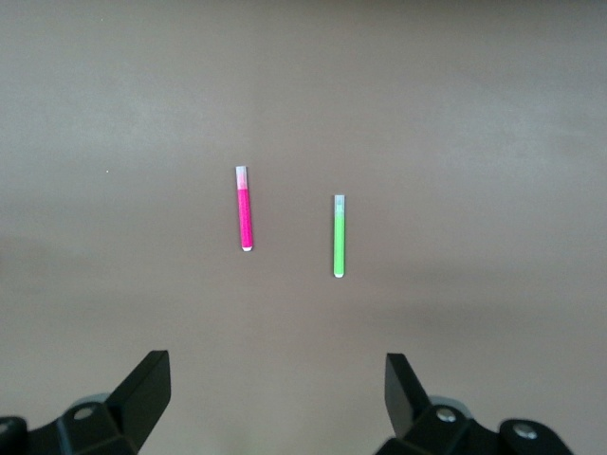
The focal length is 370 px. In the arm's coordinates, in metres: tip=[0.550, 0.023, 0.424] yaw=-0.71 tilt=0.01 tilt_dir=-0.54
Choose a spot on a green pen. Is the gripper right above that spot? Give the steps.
Green pen: pixel (340, 199)
Going straight down, the gripper lands at: (293, 235)
Offset right in the picture ≈ 0.074 m
Offset up in the picture ≈ 0.057 m
Picture right, in the arm's axes = (cos(yaw), sin(yaw)) = (cos(-0.71), sin(-0.71)) = (0.758, -0.652)
Picture up, in the arm's axes = (-sin(yaw), cos(yaw)) = (0.652, 0.758)
Move = offset right × picture right + offset up × picture up = 0.074 × (0.758, -0.652) + 0.057 × (0.652, 0.758) = (0.093, -0.005) m
Target = tip + move = (0.550, 0.023) + (0.093, -0.005) = (0.643, 0.018) m
Distance to move = √(0.093² + (-0.005)²) = 0.093 m
Lined up (within 0.02 m)? 0.093 ≥ 0.02, so no
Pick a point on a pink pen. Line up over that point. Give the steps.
Pink pen: pixel (241, 170)
Going straight down, the gripper lands at: (293, 235)
Offset right in the picture ≈ -0.079 m
Offset up in the picture ≈ 0.105 m
Picture right, in the arm's axes = (cos(yaw), sin(yaw)) = (cos(-0.71), sin(-0.71)) = (0.758, -0.652)
Picture up, in the arm's axes = (-sin(yaw), cos(yaw)) = (0.652, 0.758)
Move = offset right × picture right + offset up × picture up = -0.079 × (0.758, -0.652) + 0.105 × (0.652, 0.758) = (0.009, 0.131) m
Target = tip + move = (0.550, 0.023) + (0.009, 0.131) = (0.559, 0.154) m
Distance to move = √(0.009² + 0.131²) = 0.131 m
Already lined up (within 0.02 m)? 0.131 ≥ 0.02, so no
